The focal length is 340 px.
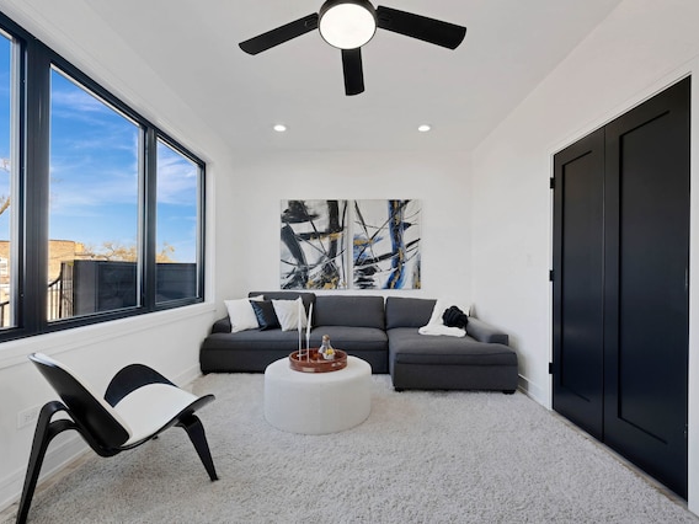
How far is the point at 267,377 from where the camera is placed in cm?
256

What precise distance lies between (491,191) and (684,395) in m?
2.75

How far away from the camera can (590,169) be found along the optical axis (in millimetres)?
2403

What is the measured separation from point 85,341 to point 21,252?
0.63m

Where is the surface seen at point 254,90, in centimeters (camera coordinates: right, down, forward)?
(-86, -156, 304)

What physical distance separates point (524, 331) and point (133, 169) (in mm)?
3821

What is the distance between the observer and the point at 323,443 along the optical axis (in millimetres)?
2241

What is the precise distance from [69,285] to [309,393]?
1.73 metres

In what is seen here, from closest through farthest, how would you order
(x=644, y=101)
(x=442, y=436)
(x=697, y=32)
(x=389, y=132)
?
(x=697, y=32)
(x=644, y=101)
(x=442, y=436)
(x=389, y=132)

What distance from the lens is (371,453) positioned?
2.12 meters

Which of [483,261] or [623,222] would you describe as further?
[483,261]

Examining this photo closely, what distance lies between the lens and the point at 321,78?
2.82 meters

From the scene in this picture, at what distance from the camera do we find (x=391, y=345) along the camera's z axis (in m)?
3.50

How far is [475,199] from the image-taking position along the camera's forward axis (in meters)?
4.49

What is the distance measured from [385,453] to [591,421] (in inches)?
59.0

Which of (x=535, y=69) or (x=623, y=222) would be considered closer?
(x=623, y=222)

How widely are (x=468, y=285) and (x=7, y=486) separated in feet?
14.8

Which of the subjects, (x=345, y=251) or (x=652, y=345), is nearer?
(x=652, y=345)

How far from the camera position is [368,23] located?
1.51 meters

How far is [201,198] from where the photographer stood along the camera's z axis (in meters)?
4.04

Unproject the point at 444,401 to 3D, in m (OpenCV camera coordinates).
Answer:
(0.84, 1.23, 2.96)

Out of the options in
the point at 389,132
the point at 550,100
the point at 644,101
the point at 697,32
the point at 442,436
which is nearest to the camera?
the point at 697,32

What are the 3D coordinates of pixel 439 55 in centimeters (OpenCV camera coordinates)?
(68, -155, 251)
